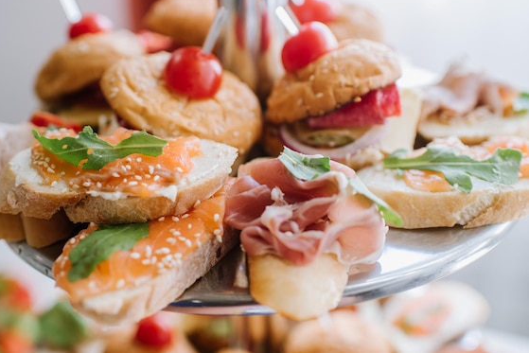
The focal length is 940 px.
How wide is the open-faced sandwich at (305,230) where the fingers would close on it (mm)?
roughly 53 mm

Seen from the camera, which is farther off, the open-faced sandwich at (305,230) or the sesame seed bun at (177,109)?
the sesame seed bun

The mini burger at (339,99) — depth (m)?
roughly 0.392 m

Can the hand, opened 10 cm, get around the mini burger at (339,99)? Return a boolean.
true

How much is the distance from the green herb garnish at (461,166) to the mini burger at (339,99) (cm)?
roughly 5.7 cm

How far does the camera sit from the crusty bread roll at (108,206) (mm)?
roughly 341 mm

